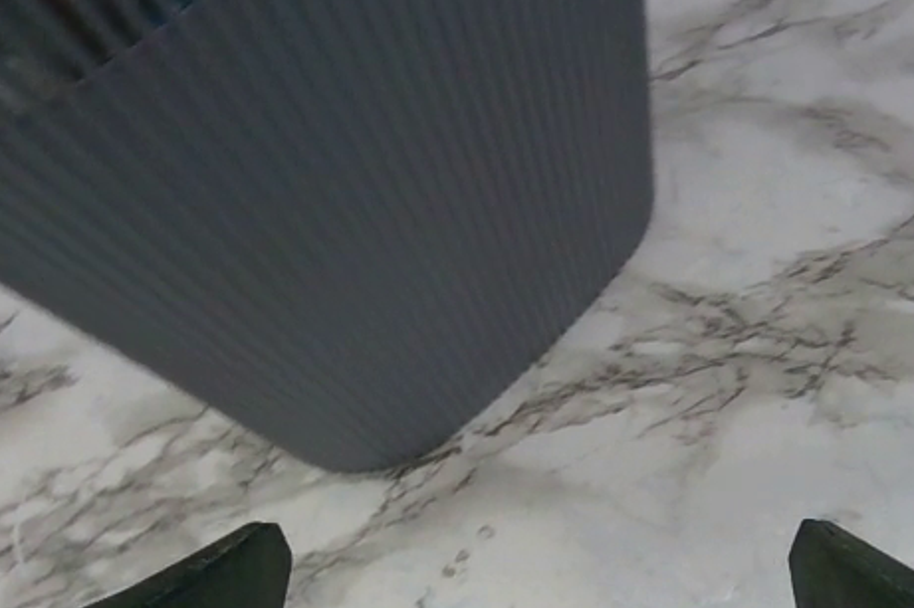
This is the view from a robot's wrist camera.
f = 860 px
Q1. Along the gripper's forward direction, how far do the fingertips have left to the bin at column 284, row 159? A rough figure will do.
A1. 8 cm

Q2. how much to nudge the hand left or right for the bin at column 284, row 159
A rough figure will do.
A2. 5 cm to the left

